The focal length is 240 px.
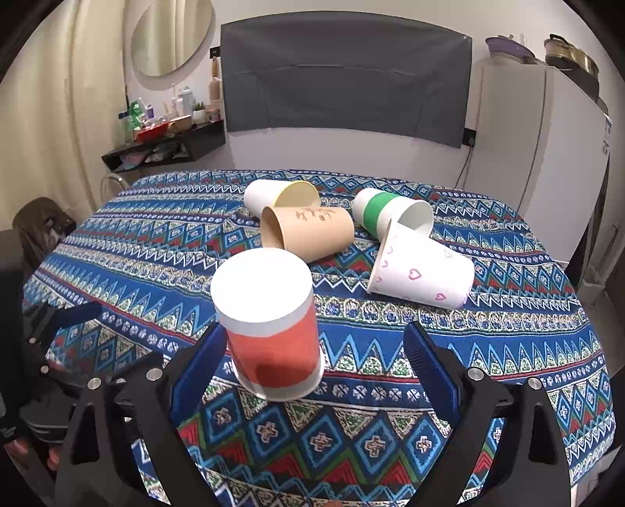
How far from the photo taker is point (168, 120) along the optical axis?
36.57 inches

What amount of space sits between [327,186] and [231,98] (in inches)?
35.72

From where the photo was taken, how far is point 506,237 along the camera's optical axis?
308mm

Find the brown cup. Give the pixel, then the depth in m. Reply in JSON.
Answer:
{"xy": [313, 234], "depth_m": 0.229}

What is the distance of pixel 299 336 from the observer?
0.119m

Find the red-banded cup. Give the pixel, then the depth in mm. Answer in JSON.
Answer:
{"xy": [270, 324], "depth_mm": 104}

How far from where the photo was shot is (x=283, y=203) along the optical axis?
0.269 m

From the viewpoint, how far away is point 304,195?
28.7 centimetres

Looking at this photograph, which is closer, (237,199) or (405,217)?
(405,217)

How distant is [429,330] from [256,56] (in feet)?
3.935

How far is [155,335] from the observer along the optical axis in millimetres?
186

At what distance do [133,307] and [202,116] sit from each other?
110.2 centimetres

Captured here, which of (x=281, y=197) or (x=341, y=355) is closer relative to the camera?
(x=341, y=355)

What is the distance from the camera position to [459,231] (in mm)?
334

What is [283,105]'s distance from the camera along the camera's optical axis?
36.31 inches

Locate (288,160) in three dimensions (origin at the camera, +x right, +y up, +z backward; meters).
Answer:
(-0.110, 0.484, -1.101)

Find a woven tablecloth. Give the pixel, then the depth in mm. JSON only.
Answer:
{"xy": [508, 312], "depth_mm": 202}

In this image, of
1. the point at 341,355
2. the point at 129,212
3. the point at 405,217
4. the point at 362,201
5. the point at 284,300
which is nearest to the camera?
the point at 284,300

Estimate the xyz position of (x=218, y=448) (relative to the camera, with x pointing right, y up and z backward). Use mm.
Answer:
(-64, -130, -118)

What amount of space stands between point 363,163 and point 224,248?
95.3 cm
